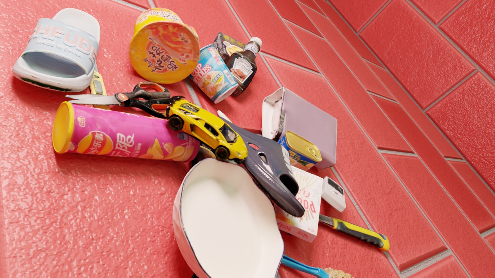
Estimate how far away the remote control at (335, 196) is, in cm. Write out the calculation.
Edges: (325, 176), (341, 212)
Physical span across the line of sight ≈ 9.2 cm
Span in the image = √((341 − 325)² + (212 − 176)²) = 39 px
Focal length ≈ 350 px
Distance from the camera = focal length × physical span ÷ span in the image = 350 × 9.2 ÷ 39 = 82.6 cm
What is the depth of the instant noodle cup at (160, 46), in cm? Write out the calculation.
Edges: (164, 8), (164, 84)
Physical span across the line of sight ≈ 15.8 cm
Span in the image = 84 − 8 = 76 px
Distance from the camera = focal length × physical span ÷ span in the image = 350 × 15.8 ÷ 76 = 72.8 cm
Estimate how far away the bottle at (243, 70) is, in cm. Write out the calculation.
Edges: (260, 38), (232, 94)
Physical span across the line of sight ≈ 16.5 cm
Span in the image = √((260 − 232)² + (94 − 38)²) = 63 px
Distance from the camera = focal length × physical span ÷ span in the image = 350 × 16.5 ÷ 63 = 91.7 cm
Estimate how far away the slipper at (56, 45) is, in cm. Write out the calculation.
Edges: (14, 64), (95, 64)
Physical span across the line of sight ≈ 13.6 cm
Span in the image = 95 − 14 = 81 px
Distance from the camera = focal length × physical span ÷ span in the image = 350 × 13.6 ÷ 81 = 58.8 cm
